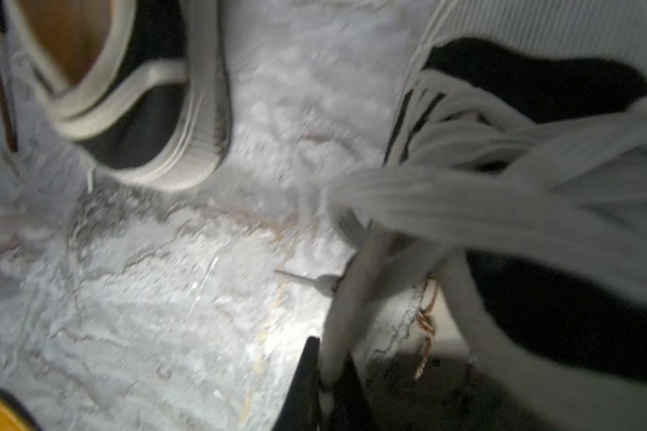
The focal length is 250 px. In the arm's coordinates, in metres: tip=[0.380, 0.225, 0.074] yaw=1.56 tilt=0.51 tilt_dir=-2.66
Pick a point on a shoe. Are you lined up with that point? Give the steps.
Shoe: pixel (124, 50)
Where the gripper would land: (328, 351)
Error right in the picture ≈ -0.085 m
Error up in the picture ≈ 0.111 m
Picture right, in the arm's axes = (cos(yaw), sin(yaw)) = (cos(1.56), sin(1.56)) = (0.011, 1.000)
Picture up, in the arm's axes = (-sin(yaw), cos(yaw)) = (-1.000, 0.011)
Move = error right × picture right + error up × picture up = -0.085 × (0.011, 1.000) + 0.111 × (-1.000, 0.011) = (-0.112, -0.084) m
Target = tip + move = (0.380, 0.225) + (-0.112, -0.084) = (0.268, 0.141) m
Distance to move = √((-0.112)² + (-0.084)²) = 0.140 m
Lined up (within 0.02 m)? 0.140 ≥ 0.02, so no
